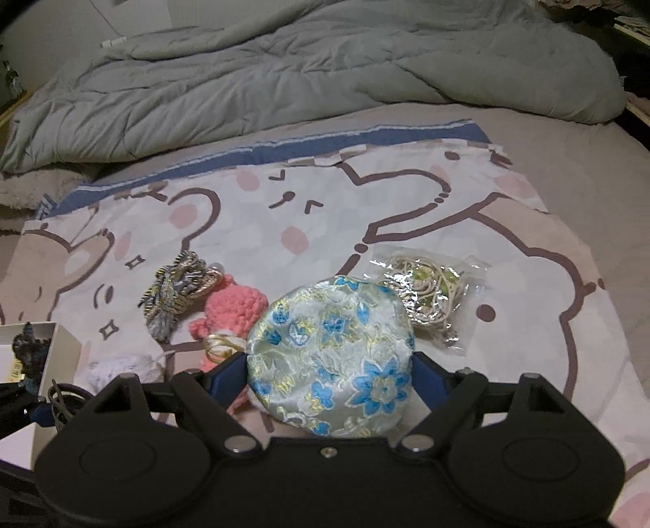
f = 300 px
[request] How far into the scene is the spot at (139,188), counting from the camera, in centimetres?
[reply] The depth is 41.8 centimetres.
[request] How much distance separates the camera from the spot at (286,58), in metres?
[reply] The depth is 0.544 metres.
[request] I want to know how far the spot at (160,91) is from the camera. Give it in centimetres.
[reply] Approximately 49.8 centimetres.
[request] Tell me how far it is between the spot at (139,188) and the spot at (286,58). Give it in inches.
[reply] Looks like 17.0 inches.
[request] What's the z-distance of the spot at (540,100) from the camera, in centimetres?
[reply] The camera is 50.8 centimetres from the spot at (540,100).
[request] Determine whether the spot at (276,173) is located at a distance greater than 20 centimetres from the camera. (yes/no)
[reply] yes
